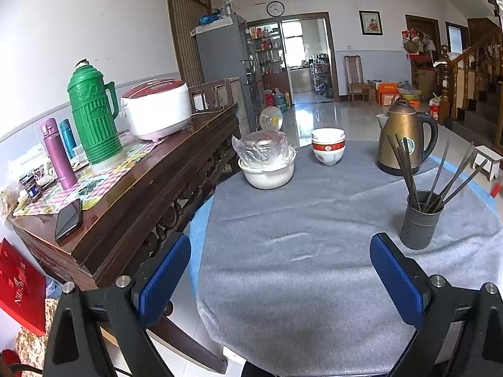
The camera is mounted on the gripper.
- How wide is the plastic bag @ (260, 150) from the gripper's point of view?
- 14.7 cm
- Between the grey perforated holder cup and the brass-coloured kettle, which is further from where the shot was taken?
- the brass-coloured kettle
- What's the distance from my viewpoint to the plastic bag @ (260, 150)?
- 61.1 cm
